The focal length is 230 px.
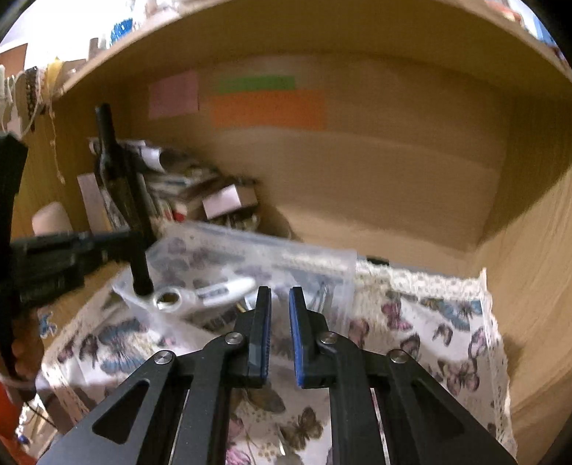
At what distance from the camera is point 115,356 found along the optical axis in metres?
0.191

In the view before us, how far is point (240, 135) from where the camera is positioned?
37.1 centimetres

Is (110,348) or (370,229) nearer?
(110,348)

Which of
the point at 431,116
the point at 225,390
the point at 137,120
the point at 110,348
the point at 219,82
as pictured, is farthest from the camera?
the point at 137,120

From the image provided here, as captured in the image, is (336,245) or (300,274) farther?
(336,245)

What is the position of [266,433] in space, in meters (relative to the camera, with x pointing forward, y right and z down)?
(0.148, -0.016, 0.187)

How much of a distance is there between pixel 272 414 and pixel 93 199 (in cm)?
49.1

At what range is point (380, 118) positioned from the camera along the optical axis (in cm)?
28.6

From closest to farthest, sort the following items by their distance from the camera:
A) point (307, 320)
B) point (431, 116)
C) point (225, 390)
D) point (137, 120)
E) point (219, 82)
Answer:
point (225, 390)
point (307, 320)
point (431, 116)
point (219, 82)
point (137, 120)

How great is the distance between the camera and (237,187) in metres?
0.354

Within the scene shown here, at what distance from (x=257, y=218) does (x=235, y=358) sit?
12.76 inches

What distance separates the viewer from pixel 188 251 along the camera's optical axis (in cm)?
36.5

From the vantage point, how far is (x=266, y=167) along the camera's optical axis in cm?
38.8

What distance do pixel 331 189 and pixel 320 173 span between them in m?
0.032

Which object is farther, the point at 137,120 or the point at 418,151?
the point at 137,120

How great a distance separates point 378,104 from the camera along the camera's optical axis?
0.903 ft

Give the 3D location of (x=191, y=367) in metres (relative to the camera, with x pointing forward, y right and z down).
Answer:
(0.060, -0.030, 0.044)

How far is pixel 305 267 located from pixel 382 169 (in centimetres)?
19.7

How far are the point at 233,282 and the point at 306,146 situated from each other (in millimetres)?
236

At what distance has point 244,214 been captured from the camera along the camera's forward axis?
38.5 cm

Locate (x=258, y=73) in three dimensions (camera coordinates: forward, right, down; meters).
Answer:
(0.301, -0.042, -0.258)

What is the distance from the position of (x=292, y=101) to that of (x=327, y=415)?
0.411 metres

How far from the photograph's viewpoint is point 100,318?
0.229 metres
